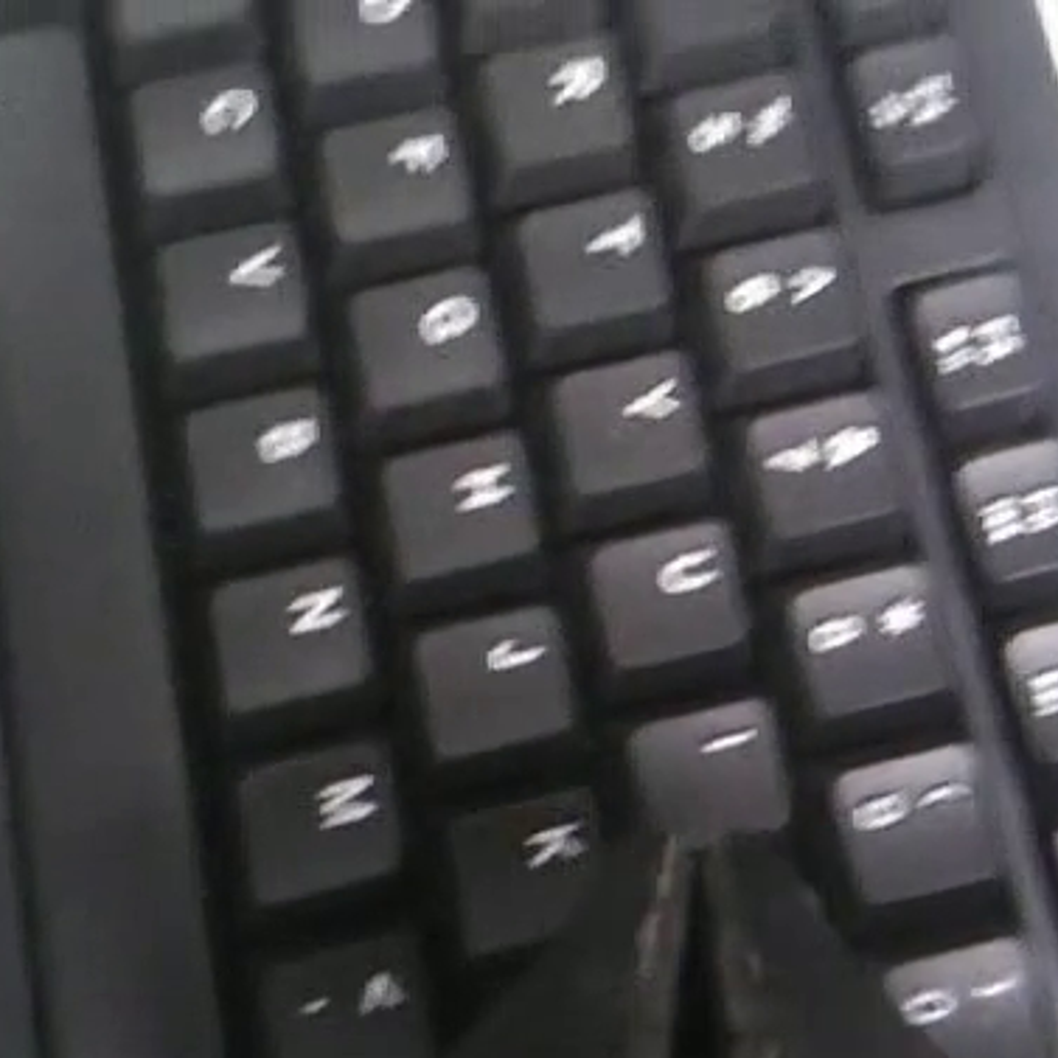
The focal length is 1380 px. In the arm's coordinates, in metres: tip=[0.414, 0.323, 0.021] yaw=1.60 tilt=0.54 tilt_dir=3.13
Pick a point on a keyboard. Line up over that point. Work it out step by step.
Keyboard: pixel (526, 433)
Spot straight below the gripper: (686, 989)
Offset right in the image ≈ -0.018 m
Offset up in the image ≈ 0.058 m
Image right, in the arm's axes = (cos(yaw), sin(yaw)) = (cos(1.60), sin(1.60)) = (-0.029, 1.000)
Image up, in the arm's axes = (-sin(yaw), cos(yaw)) = (-1.000, -0.029)
Move = offset right × image right + offset up × image up = -0.018 × (-0.029, 1.000) + 0.058 × (-1.000, -0.029) = (-0.057, -0.020) m
Goal = tip + move = (0.414, 0.323) + (-0.057, -0.020) = (0.357, 0.303) m
Length of the move = √((-0.057)² + (-0.020)²) = 0.060 m
Lined up before moving (within 0.02 m)? 0.060 ≥ 0.02, so no
